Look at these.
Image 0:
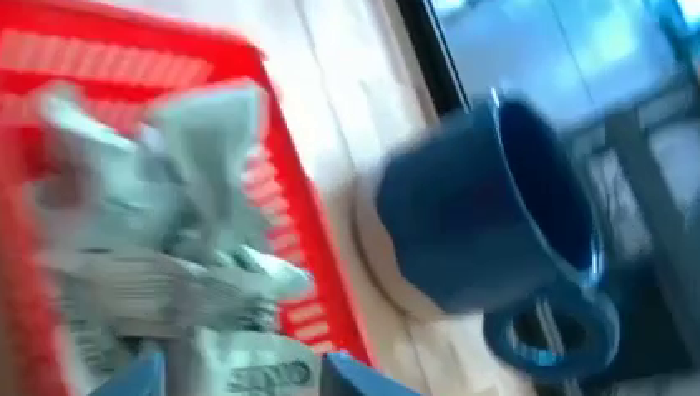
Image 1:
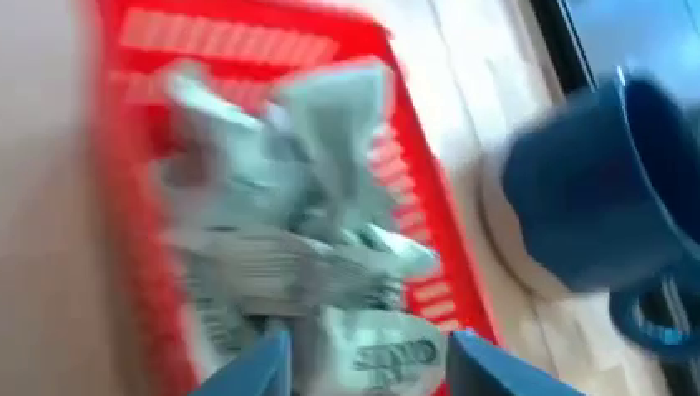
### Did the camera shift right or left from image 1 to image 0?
right

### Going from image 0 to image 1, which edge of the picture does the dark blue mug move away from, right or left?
left

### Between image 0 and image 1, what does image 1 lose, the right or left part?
right

